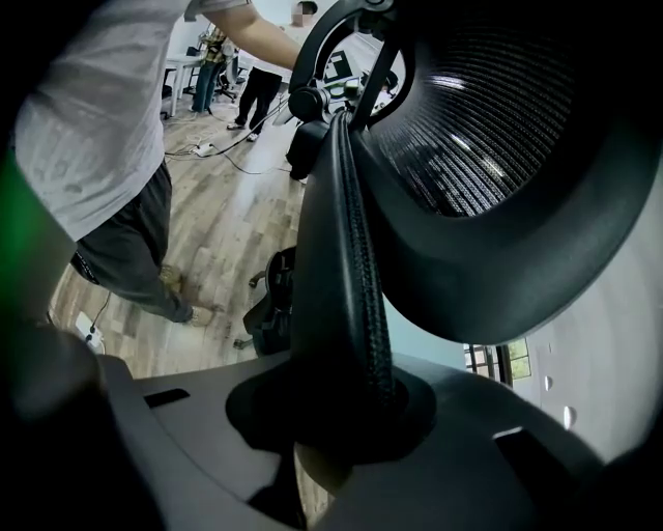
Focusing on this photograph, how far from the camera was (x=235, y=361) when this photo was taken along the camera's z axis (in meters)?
0.84

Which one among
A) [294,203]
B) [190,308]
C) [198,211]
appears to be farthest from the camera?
[294,203]

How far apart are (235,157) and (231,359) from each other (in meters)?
2.08

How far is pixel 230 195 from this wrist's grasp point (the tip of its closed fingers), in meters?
1.70

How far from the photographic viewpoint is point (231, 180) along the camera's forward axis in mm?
1334

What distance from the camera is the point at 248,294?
3.500 feet

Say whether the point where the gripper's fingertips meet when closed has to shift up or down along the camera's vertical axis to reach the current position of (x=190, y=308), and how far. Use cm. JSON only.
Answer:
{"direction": "down", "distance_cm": 23.0}

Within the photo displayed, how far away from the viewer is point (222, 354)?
2.661 ft

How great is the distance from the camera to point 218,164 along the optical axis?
4.270 ft

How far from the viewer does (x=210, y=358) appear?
2.493 ft

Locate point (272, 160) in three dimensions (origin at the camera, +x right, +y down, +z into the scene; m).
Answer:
(-0.820, -1.417, 1.796)

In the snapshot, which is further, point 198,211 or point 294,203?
point 294,203

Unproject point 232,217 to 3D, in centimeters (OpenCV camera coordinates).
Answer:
(-89.9, -42.8, 121.5)

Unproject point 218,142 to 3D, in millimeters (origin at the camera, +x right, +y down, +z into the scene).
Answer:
(-1455, -1544, 1389)

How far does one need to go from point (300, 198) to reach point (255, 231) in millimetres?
768

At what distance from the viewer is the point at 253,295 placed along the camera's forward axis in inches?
42.75

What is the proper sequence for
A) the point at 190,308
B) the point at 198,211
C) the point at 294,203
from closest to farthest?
the point at 190,308 → the point at 198,211 → the point at 294,203

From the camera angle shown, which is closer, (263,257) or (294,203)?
(263,257)

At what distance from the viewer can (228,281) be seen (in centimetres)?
101.7

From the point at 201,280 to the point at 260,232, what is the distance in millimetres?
636

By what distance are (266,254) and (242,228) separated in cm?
31.9

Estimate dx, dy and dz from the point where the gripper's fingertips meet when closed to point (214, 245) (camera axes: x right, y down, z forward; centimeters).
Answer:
(-92.5, -21.1, 94.2)

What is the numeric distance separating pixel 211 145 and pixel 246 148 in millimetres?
441

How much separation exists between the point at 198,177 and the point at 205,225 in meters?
0.60

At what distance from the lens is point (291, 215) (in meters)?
1.60

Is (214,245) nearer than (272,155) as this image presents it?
Yes
